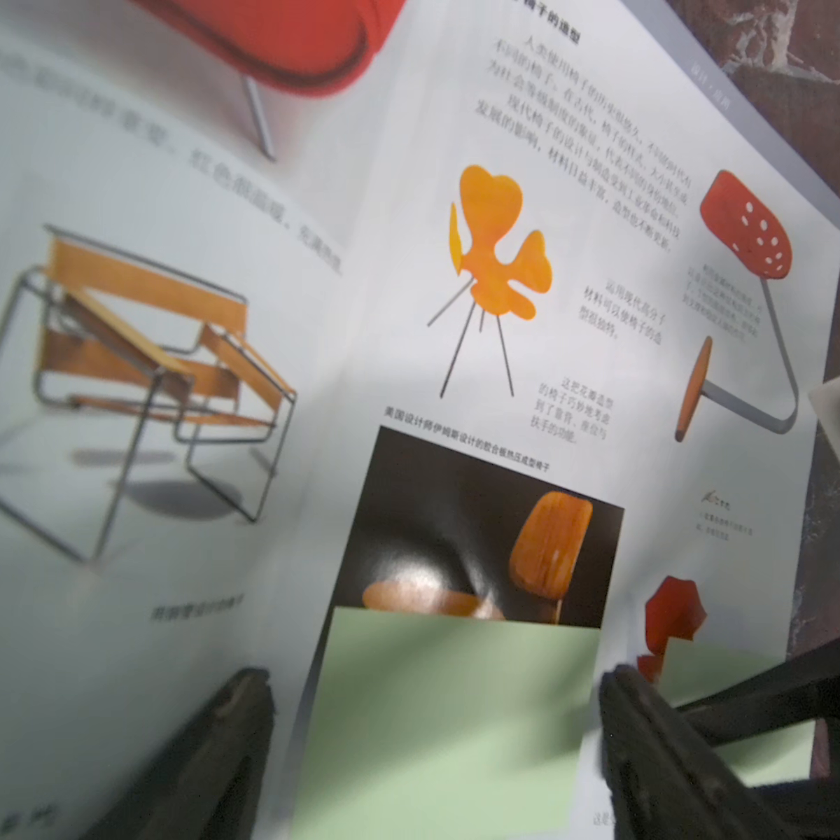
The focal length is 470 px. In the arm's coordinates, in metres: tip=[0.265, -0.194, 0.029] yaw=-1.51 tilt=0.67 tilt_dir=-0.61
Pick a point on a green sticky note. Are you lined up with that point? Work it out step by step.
Green sticky note: pixel (448, 735)
Going straight down, the gripper lands at: (401, 648)
Offset right in the image: about 0.013 m
Offset up in the image: about -0.022 m
Image right, in the arm's axes = (cos(yaw), sin(yaw)) = (cos(-1.51), sin(-1.51)) = (0.061, -0.998)
Image up, in the arm's axes = (-sin(yaw), cos(yaw)) = (0.998, 0.061)
Move = offset right * image right + offset up * image up = 0.013 * (0.061, -0.998) + (-0.022) * (0.998, 0.061) = (-0.021, -0.014) m
Goal = tip + move = (0.265, -0.194) + (-0.021, -0.014) = (0.244, -0.208) m
Length of the move = sqrt((-0.021)^2 + (-0.014)^2) = 0.025 m
Lined up (within 0.02 m)? 0.025 >= 0.02, so no
